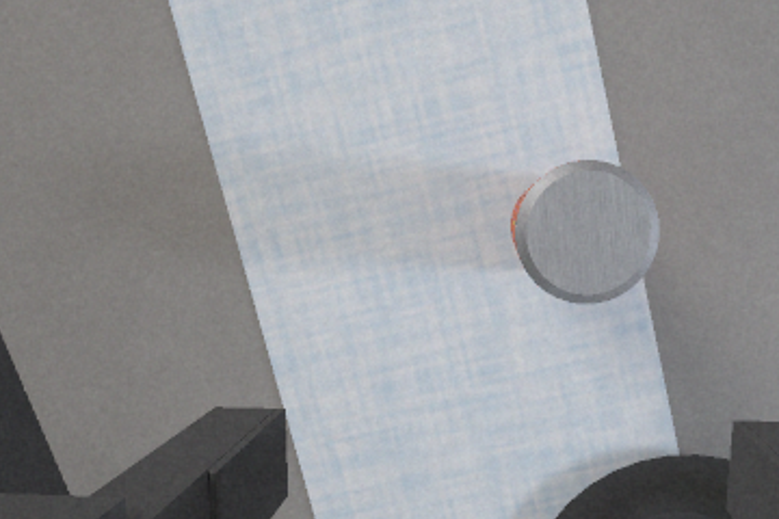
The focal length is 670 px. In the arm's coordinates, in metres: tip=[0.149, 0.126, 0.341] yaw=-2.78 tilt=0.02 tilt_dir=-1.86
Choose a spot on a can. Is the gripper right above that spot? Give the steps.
Can: pixel (585, 232)
Where the gripper would land: (503, 301)
Error right in the image ≈ 0.028 m
Error up in the image ≈ 0.044 m
Image right, in the arm's axes = (cos(yaw), sin(yaw)) = (cos(-2.78), sin(-2.78)) = (-0.935, -0.354)
Image up, in the arm's axes = (-sin(yaw), cos(yaw)) = (0.354, -0.935)
Move = error right × image right + error up × image up = 0.028 × (-0.935, -0.354) + 0.044 × (0.354, -0.935) = (-0.011, -0.051) m
New position = tip + move = (0.149, 0.126) + (-0.011, -0.051) = (0.138, 0.075) m
Distance to move = √((-0.011)² + (-0.051)²) = 0.052 m
Lined up (within 0.02 m)? 0.052 ≥ 0.02, so no
